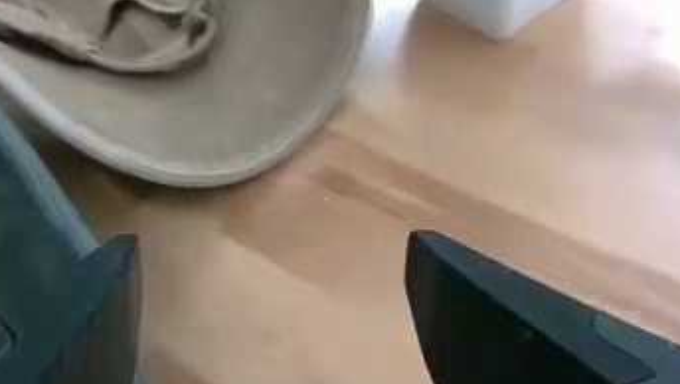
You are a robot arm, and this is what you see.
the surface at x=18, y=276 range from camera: 7.3 in
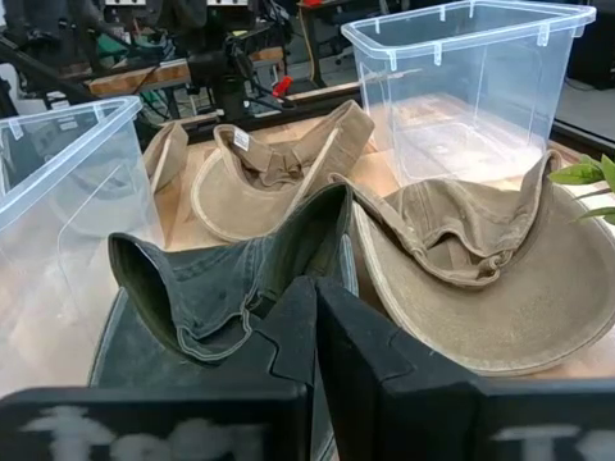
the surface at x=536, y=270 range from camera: 11.2 in
